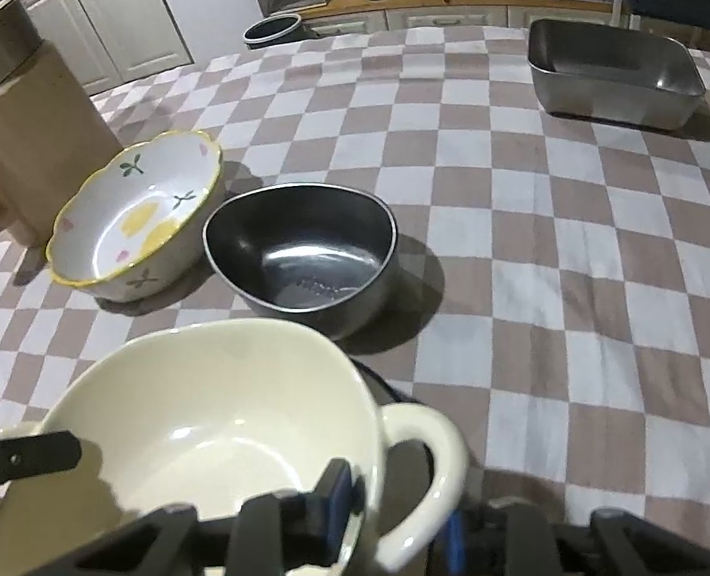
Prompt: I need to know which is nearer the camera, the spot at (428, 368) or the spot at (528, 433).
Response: The spot at (528, 433)

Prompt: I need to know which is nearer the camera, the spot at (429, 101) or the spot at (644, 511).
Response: The spot at (644, 511)

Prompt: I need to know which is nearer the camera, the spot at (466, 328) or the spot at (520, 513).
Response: The spot at (520, 513)

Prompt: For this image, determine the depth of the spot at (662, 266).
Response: 9.9 inches

